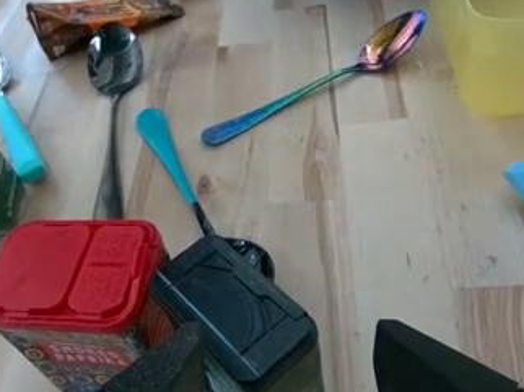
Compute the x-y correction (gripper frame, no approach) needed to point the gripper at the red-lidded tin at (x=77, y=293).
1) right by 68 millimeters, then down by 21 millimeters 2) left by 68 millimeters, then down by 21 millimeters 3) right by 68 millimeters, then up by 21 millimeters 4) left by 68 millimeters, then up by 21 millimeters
2

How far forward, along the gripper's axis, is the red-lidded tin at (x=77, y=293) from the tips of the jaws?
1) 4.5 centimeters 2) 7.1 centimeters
2

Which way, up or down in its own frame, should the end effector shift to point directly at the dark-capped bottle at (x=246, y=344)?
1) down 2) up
1

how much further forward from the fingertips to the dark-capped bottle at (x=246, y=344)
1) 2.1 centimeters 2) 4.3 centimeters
2

